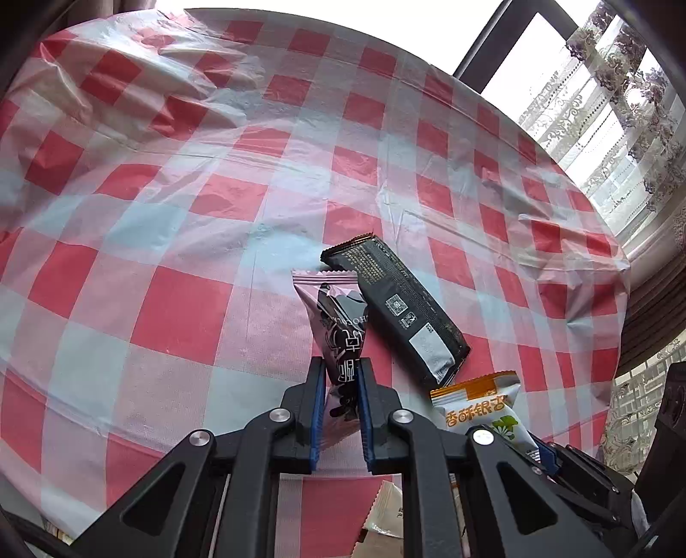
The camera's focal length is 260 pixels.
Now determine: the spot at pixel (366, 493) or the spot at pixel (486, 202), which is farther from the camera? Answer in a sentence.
Ranking the spot at pixel (366, 493) and the spot at pixel (486, 202) by depth, the farther comes out as the spot at pixel (486, 202).
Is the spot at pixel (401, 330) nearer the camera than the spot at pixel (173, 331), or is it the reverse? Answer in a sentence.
When the spot at pixel (401, 330) and the spot at pixel (173, 331) are compared by distance to the camera, the closer is the spot at pixel (173, 331).
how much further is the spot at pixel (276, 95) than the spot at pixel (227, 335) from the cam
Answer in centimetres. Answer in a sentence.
Subtracting the depth of the spot at pixel (227, 335) from that of the spot at pixel (276, 95) gives 12.7 centimetres.
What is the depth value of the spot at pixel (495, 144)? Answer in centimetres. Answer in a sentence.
The spot at pixel (495, 144) lies at roughly 35.8 centimetres from the camera.
